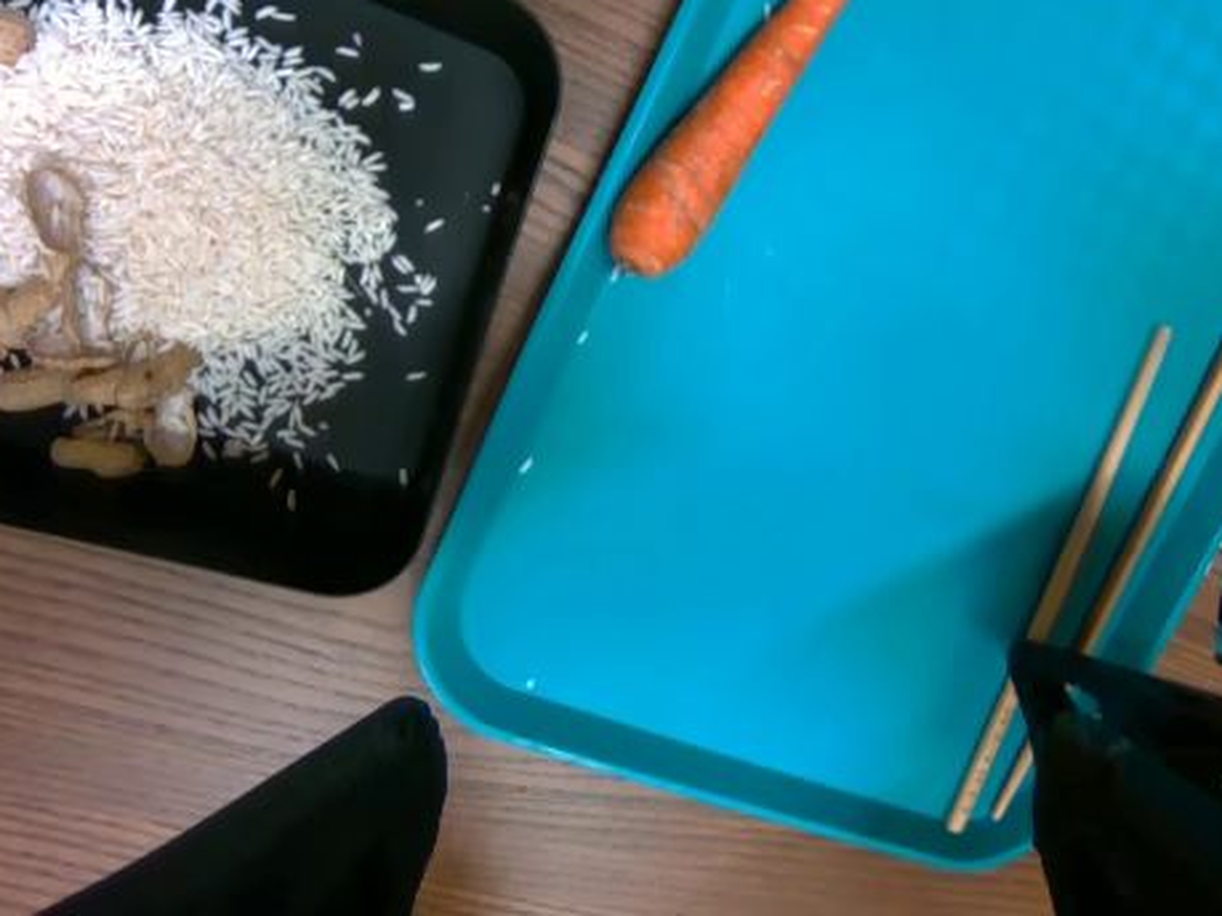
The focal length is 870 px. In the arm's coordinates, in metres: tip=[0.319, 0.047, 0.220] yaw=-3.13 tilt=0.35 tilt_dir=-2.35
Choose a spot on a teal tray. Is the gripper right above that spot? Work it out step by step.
Teal tray: pixel (1098, 147)
Going straight down, the gripper lands at: (582, 398)
Offset right in the image: about 0.199 m
Offset up in the image: about 0.094 m
Image right, in the arm's axes = (cos(yaw), sin(yaw)) = (cos(-3.13), sin(-3.13)) = (-1.000, -0.012)
Image up, in the arm's axes = (-sin(yaw), cos(yaw)) = (0.012, -1.000)
Move = offset right * image right + offset up * image up = 0.199 * (-1.000, -0.012) + 0.094 * (0.012, -1.000) = (-0.198, -0.096) m
Goal = tip + move = (0.319, 0.047) + (-0.198, -0.096) = (0.121, -0.049) m
Distance to move = sqrt((-0.198)^2 + (-0.096)^2) = 0.220 m
Lined up (within 0.02 m)? 0.220 >= 0.02, so no
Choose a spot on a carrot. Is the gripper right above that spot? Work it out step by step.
Carrot: pixel (682, 182)
Going straight down, the gripper lands at: (582, 398)
Offset right in the image: about 0.031 m
Offset up in the image: about 0.074 m
Image right, in the arm's axes = (cos(yaw), sin(yaw)) = (cos(-3.13), sin(-3.13)) = (-1.000, -0.012)
Image up, in the arm's axes = (-sin(yaw), cos(yaw)) = (0.012, -1.000)
Move = offset right * image right + offset up * image up = 0.031 * (-1.000, -0.012) + 0.074 * (0.012, -1.000) = (-0.030, -0.074) m
Goal = tip + move = (0.319, 0.047) + (-0.030, -0.074) = (0.289, -0.027) m
Distance to move = sqrt((-0.030)^2 + (-0.074)^2) = 0.080 m
Lined up (within 0.02 m)? 0.080 >= 0.02, so no
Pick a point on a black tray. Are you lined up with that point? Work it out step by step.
Black tray: pixel (198, 515)
Going straight down, the gripper lands at: (582, 398)
Offset right in the image: about -0.126 m
Offset up in the image: about -0.035 m
Image right, in the arm's axes = (cos(yaw), sin(yaw)) = (cos(-3.13), sin(-3.13)) = (-1.000, -0.012)
Image up, in the arm's axes = (-sin(yaw), cos(yaw)) = (0.012, -1.000)
Move = offset right * image right + offset up * image up = -0.126 * (-1.000, -0.012) + (-0.035) * (0.012, -1.000) = (0.126, 0.037) m
Goal = tip + move = (0.319, 0.047) + (0.126, 0.037) = (0.445, 0.084) m
Distance to move = sqrt(0.126^2 + 0.037^2) = 0.131 m
Lined up (within 0.02 m)? 0.131 >= 0.02, so no
